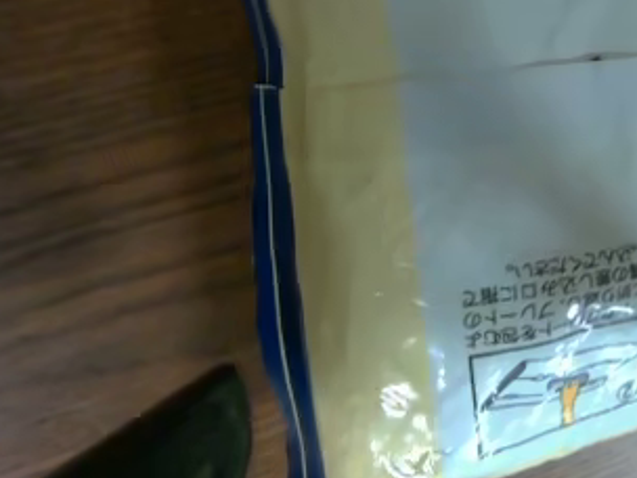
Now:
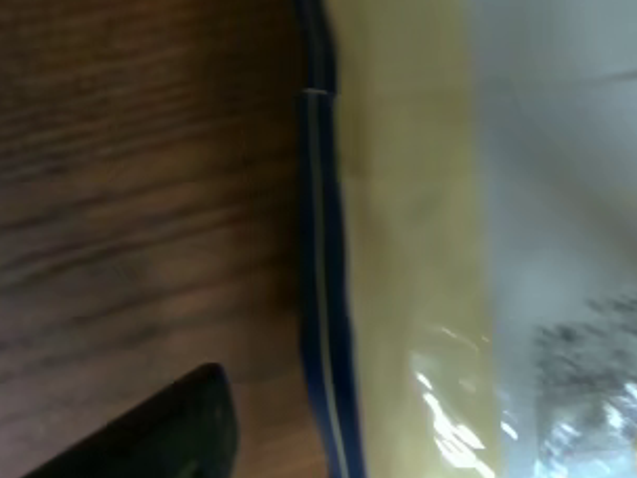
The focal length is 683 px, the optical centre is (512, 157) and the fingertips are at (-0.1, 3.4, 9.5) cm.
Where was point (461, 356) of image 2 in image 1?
[396, 318]
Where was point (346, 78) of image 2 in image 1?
[290, 73]
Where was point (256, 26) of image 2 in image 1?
[212, 31]
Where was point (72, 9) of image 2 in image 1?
[44, 18]
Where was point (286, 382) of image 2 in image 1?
[247, 354]
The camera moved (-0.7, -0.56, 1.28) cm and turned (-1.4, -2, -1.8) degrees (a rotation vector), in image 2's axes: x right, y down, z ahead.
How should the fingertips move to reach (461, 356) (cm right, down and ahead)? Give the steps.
Match in image 1: (396, 318)
Lens distortion: small
With the camera's turn undone = (396, 318) rotated by (1.4, 2, 1.8) degrees = (416, 296)
Shift in y = 296 - 356 = -60 px
Pixels from centre = 296 - 157 = 139 px
Depth = (focal length * move down - pixels from centre * move ahead) / shift = (683 * (-0.56) - 139 * 1.28) / (-60) = (-382.48 - 177.92) / (-60) = -560.4 / (-60) = 9.3 cm
Right of the camera = (x - centre x) * depth / focal length = (461 - 512) * 9.3 / 683 = -0.7 cm
Down from the camera = (y - centre y) * depth / focal length = (356 - 157) * 9.3 / 683 = 2.7 cm
From the fingertips = (right, down, depth) - fingertips = (-0.7, 2.7, 9.3) - (-0.1, 3.4, 9.5) = (-0.6, -0.7, -0.2) cm
Between the fingers? yes
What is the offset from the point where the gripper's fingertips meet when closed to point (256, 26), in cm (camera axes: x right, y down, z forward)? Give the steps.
Match in image 1: (212, 31)
Lens distortion: small
With the camera's turn undone = (212, 31) rotated by (1.4, 2, 1.8) degrees = (243, 7)
Shift in y = 7 - 26 = -19 px
Pixels from centre = 7 - 157 = -150 px
Depth = (focal length * move down - pixels from centre * move ahead) / shift = (683 * (-0.56) - (-150) * 1.28) / (-19) = (-382.48 - (-192)) / (-19) = -190.48 / (-19) = 10.0 cm
Right of the camera = (x - centre x) * depth / focal length = (256 - 512) * 10.0 / 683 = -3.7 cm
Down from the camera = (y - centre y) * depth / focal length = (26 - 157) * 10.0 / 683 = -1.9 cm
From the fingertips = (right, down, depth) - fingertips = (-3.7, -1.9, 10.0) - (-0.1, 3.4, 9.5) = (-3.6, -5.3, 0.5) cm
Between the fingers? no
